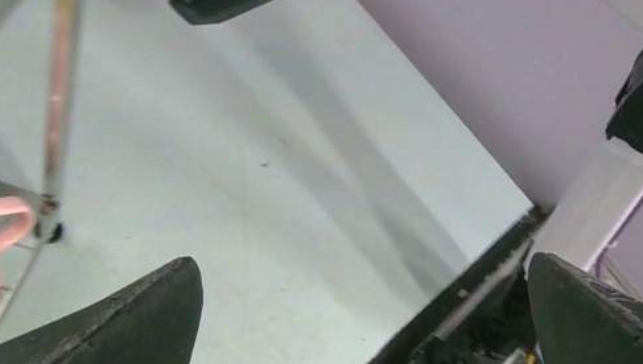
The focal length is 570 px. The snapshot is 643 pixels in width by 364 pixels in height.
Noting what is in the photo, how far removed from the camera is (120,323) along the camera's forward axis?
0.339 feet

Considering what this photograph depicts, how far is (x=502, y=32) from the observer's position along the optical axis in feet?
2.812

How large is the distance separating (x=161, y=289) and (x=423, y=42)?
907mm

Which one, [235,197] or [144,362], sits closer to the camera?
[144,362]

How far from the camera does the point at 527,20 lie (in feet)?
2.703

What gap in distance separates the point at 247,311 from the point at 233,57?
34.9 cm

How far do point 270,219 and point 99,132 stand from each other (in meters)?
0.201

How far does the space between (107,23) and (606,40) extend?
649mm

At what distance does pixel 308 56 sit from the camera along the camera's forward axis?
82.9 centimetres

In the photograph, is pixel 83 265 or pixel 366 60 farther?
pixel 366 60

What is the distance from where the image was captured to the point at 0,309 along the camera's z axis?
478mm

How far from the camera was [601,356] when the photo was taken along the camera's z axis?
0.098 metres

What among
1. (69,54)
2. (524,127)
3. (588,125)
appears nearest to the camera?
(69,54)

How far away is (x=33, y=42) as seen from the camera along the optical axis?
2.119 ft

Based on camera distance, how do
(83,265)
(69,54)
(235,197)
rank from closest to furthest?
1. (69,54)
2. (83,265)
3. (235,197)

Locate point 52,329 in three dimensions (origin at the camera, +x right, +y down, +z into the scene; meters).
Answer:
(-0.046, 0.025, 0.100)

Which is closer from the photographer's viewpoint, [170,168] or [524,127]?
[170,168]

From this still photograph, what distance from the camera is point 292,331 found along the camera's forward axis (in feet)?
1.926

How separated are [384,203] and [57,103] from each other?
1.439 feet

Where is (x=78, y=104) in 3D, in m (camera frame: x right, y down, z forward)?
(-0.256, -0.081, 0.627)

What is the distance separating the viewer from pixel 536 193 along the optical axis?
0.920 m

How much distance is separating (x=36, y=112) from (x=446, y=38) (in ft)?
2.030

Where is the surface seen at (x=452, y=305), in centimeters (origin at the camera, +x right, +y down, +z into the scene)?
(16.4, 15.5, 69.5)
